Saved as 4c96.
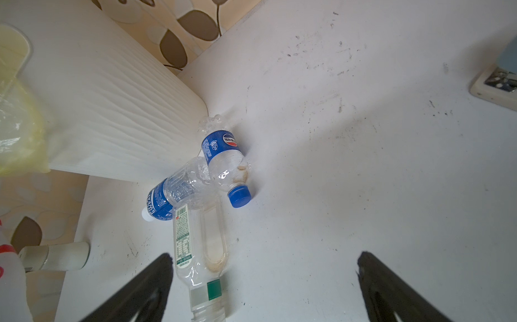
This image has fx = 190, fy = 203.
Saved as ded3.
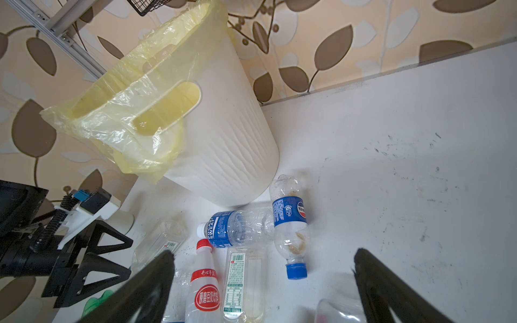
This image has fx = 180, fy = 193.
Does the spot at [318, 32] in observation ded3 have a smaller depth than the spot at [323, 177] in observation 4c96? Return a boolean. False
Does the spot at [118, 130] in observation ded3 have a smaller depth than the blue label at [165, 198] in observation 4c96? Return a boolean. True
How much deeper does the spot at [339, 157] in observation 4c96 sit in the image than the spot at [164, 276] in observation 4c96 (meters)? 0.148 metres
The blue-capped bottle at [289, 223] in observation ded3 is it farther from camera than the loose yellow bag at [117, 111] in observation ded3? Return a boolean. True
